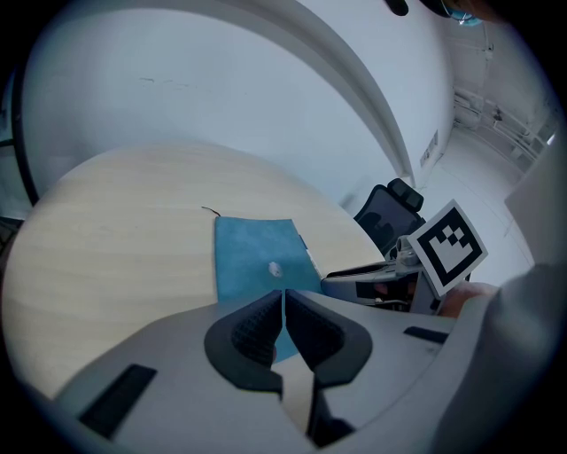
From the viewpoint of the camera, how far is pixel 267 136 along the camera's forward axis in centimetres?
67.0

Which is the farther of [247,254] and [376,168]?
[376,168]

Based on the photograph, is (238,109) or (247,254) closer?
(247,254)

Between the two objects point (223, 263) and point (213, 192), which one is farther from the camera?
point (213, 192)

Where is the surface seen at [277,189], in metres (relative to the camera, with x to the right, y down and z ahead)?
(-0.020, -0.124, 0.452)

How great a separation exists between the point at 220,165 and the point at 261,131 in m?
0.40

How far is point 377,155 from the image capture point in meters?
1.14

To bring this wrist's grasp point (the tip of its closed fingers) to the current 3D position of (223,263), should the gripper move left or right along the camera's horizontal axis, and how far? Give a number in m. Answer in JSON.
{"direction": "left", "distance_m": 0.088}

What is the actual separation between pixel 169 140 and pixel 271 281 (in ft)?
2.49

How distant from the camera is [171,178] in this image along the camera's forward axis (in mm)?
244

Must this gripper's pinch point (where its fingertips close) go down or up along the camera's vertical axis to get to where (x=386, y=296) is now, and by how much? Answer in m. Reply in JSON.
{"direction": "down", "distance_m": 0.026}

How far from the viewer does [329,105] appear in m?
0.64

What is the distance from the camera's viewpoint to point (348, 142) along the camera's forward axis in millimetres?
900

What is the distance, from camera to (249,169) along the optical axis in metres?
0.48

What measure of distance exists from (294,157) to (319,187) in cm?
40.0

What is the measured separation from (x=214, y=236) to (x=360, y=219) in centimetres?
131.8

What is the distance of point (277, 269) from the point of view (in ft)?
0.64

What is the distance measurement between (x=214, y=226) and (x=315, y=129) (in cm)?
87.4

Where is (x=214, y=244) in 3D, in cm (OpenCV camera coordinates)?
(-10.1, 2.8, 18.3)

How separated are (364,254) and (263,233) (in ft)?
1.14

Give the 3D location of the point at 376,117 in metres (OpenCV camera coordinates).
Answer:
(0.785, -0.907, 0.803)

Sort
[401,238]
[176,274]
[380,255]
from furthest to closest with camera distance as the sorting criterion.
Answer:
[380,255]
[401,238]
[176,274]

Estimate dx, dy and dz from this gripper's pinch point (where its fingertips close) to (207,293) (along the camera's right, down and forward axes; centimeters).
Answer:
(-9.6, 2.5, 2.3)

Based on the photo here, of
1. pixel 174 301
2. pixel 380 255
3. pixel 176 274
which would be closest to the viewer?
pixel 174 301

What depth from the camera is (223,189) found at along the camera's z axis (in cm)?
30.3

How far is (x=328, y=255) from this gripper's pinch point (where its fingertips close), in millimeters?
202

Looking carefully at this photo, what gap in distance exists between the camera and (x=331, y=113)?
68.7cm
